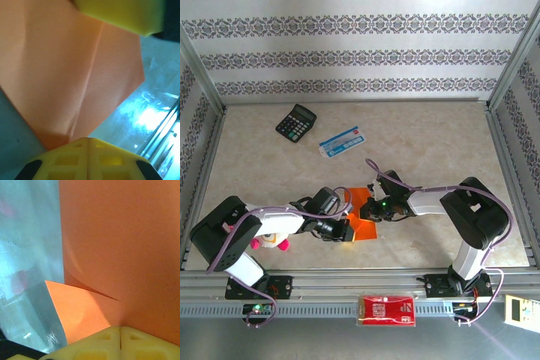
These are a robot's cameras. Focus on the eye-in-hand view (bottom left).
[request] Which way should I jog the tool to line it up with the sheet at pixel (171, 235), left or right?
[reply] Right.
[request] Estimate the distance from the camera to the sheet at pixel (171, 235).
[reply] 6.2cm.
